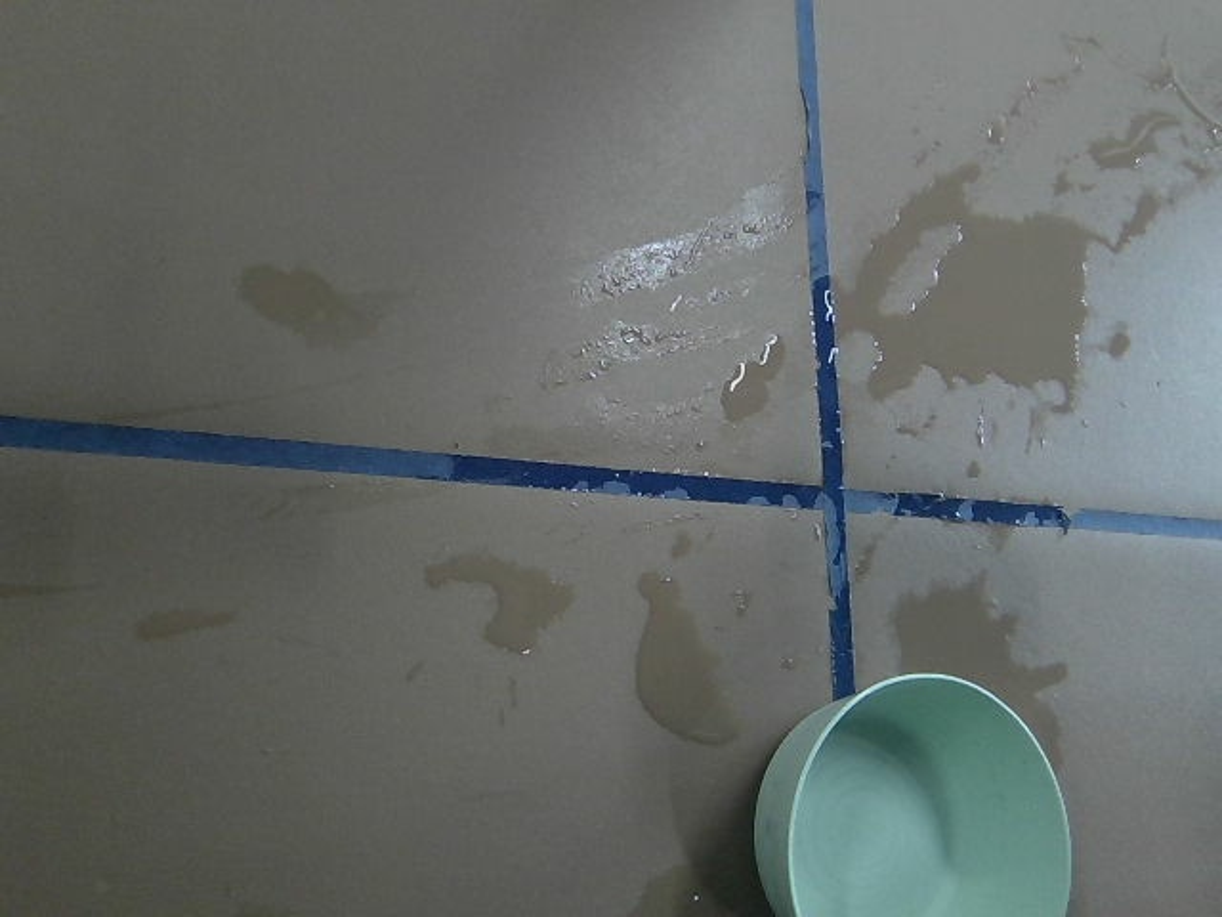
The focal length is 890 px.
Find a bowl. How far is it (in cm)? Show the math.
Position in the image: (909, 801)
Endpoints: (758, 795), (1060, 795)
Span in pixels = 1060 − 758 = 302 px
True span ≈ 11.4 cm
Depth = focal length × true span ÷ span in pixels = 890 × 11.4 ÷ 302 = 33.6 cm
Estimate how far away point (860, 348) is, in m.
0.395
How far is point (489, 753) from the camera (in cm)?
30.6
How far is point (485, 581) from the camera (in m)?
0.317
